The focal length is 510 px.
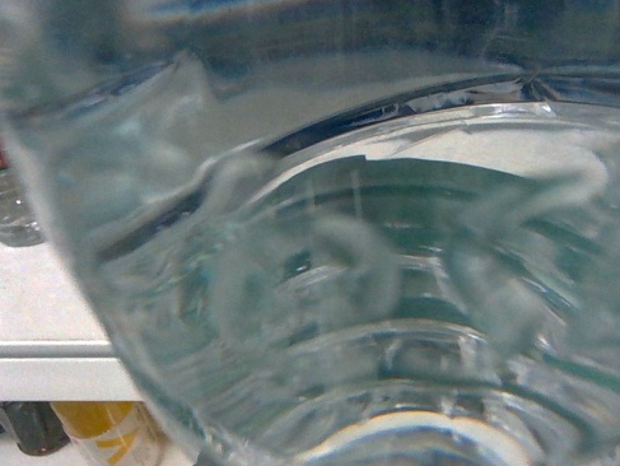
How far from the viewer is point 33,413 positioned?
55.1 centimetres

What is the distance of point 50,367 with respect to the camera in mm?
304

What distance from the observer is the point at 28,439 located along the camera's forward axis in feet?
1.868

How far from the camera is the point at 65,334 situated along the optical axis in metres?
0.312

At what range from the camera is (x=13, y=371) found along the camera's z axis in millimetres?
308

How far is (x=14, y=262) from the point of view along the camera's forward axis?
1.262 feet
